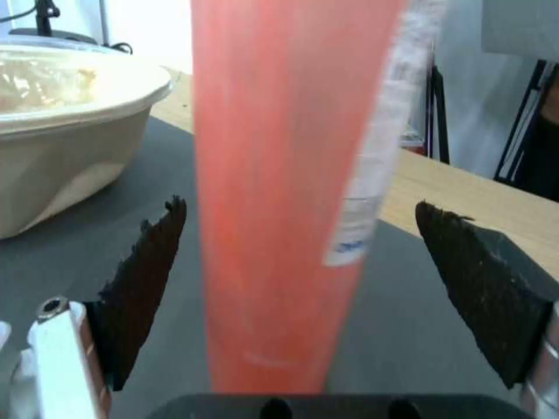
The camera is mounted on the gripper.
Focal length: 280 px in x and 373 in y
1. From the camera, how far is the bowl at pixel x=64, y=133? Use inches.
The bowl at pixel x=64, y=133 has a depth from the camera of 6.3 inches.
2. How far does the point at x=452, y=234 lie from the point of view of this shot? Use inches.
From the viewpoint of this photo, the point at x=452, y=234 is 4.0 inches away.
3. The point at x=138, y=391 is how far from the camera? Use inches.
Along the camera's viewing axis, the point at x=138, y=391 is 4.5 inches out.
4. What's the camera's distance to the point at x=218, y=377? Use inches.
In this image, the depth of the point at x=218, y=377 is roughly 4.5 inches.
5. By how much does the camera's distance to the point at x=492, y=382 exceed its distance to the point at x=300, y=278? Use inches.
The front-to-back separation from the point at x=300, y=278 back to the point at x=492, y=382 is 2.4 inches.
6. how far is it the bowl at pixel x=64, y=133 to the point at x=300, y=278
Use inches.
Straight-line distance, the bowl at pixel x=64, y=133 to the point at x=300, y=278: 6.2 inches.
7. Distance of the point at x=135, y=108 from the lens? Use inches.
Relative to the camera, the point at x=135, y=108 sits at a depth of 7.6 inches.
